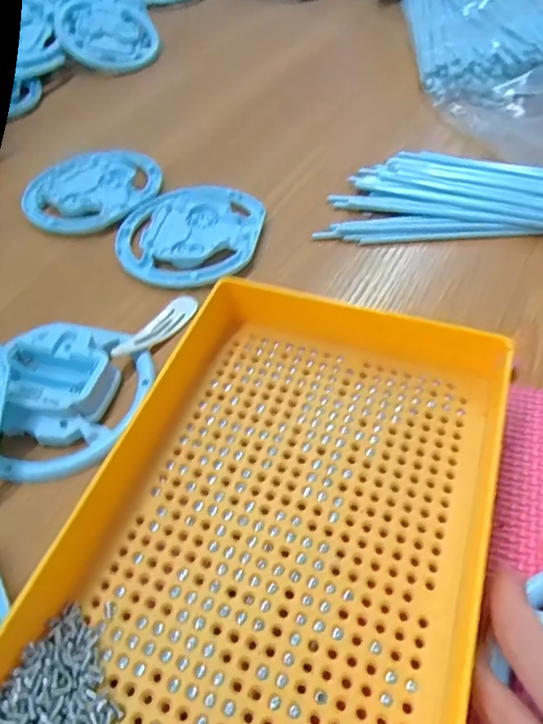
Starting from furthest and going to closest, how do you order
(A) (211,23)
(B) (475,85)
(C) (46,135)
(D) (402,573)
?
(A) (211,23) → (C) (46,135) → (B) (475,85) → (D) (402,573)

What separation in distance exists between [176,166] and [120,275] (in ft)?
0.724

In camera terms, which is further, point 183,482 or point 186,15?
point 186,15

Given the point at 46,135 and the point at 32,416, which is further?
the point at 46,135

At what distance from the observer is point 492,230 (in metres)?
0.364

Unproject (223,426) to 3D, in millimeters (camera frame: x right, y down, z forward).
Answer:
(-23, 31, 257)

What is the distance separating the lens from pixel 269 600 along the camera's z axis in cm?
20.5

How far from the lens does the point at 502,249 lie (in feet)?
1.183

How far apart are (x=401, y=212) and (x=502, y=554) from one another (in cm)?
24.3

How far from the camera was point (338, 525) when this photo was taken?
22.2 cm

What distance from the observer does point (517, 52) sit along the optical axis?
0.477 metres

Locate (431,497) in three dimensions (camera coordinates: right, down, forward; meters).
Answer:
(0.068, 0.057, 0.228)

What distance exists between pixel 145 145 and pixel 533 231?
38.5 cm

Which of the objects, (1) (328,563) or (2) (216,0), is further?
(2) (216,0)

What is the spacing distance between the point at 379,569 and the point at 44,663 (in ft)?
0.413

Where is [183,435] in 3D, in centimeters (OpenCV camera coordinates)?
(-4.2, 3.5, 25.6)

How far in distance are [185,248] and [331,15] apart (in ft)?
1.455

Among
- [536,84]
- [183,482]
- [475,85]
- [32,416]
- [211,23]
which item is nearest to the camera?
[183,482]

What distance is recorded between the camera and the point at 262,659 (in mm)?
192

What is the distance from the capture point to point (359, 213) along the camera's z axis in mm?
390

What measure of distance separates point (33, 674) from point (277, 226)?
30.3cm

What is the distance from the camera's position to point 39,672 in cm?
18.6

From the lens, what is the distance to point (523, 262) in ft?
1.154
